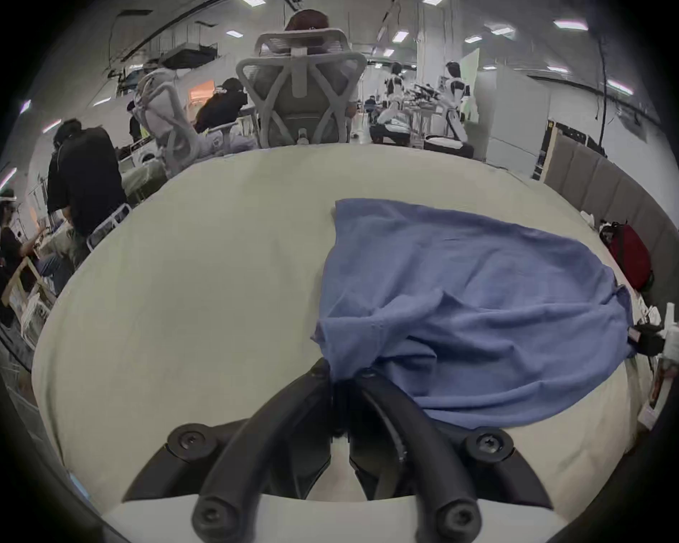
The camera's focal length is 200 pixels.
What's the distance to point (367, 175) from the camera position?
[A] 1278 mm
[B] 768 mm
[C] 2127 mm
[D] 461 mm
[D] 461 mm
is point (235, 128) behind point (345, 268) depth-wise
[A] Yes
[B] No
[A] Yes
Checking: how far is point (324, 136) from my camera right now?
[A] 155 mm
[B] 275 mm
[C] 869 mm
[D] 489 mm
[C] 869 mm
